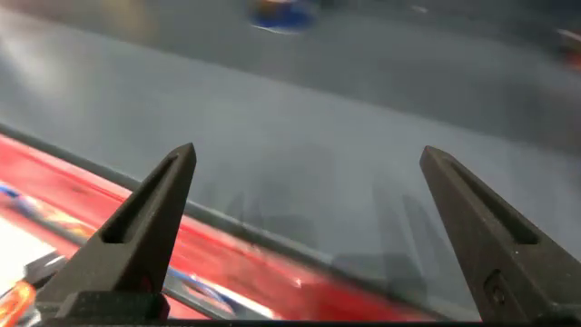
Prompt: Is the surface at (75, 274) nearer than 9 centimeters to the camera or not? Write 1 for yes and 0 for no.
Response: 1

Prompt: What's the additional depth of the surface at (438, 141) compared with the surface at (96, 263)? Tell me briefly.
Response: Roughly 17.1 centimeters farther from the camera.

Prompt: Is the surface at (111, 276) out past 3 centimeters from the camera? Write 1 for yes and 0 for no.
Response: 1

